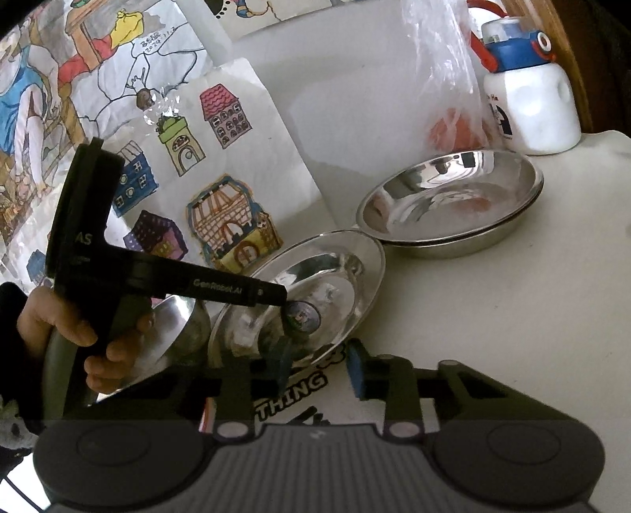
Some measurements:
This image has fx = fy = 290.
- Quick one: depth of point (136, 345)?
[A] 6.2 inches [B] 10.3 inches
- A
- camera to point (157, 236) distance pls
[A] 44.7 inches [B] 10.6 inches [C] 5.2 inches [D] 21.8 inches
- B
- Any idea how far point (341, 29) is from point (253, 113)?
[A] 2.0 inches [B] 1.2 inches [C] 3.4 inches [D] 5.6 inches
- D
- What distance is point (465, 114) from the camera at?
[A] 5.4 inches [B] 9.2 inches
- B
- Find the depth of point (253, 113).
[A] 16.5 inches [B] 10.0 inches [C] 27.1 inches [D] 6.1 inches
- B
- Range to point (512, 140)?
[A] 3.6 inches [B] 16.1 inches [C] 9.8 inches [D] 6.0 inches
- C
